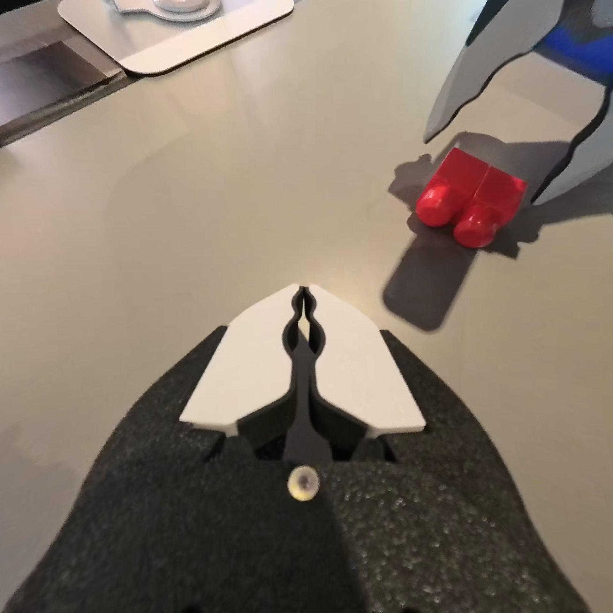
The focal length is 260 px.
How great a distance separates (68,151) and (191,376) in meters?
0.264

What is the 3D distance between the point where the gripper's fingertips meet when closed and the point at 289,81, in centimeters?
25.6

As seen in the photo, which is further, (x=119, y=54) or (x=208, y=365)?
(x=119, y=54)

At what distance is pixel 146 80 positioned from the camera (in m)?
0.252

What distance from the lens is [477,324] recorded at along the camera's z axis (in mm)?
186

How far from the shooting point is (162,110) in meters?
0.239

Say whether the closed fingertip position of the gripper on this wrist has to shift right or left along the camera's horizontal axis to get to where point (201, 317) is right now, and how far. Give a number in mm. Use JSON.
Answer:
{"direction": "left", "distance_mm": 70}

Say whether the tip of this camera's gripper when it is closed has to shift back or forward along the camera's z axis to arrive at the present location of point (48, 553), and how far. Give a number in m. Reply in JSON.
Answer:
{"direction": "back", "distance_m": 0.100}

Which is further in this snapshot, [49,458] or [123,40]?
[123,40]

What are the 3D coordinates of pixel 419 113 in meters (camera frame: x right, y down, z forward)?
(0.116, -0.198, 0.263)

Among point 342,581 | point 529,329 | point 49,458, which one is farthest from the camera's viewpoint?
point 529,329

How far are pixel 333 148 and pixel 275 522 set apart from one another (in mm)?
267

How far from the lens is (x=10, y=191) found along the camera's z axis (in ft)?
0.649

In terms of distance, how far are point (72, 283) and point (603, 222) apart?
43.1 centimetres

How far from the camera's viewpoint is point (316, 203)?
215 millimetres

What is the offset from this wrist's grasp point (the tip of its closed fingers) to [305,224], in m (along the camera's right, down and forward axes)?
(0.000, -0.056, 0.062)

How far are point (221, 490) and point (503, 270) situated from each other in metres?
0.240

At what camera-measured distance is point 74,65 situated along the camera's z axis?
0.252 meters

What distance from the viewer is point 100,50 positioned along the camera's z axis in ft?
0.865

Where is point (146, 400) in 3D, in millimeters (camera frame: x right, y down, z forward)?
(-43, 25, 68)

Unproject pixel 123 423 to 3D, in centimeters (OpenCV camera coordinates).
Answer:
(-4.5, 2.9, 6.3)

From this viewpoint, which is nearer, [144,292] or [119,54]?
[144,292]

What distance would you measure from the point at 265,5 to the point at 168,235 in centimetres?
33.0

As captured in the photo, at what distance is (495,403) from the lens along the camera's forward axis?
0.167 meters

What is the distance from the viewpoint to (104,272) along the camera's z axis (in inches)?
7.09

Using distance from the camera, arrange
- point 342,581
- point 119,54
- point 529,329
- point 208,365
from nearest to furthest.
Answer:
point 342,581 < point 208,365 < point 529,329 < point 119,54

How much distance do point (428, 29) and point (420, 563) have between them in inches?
19.50
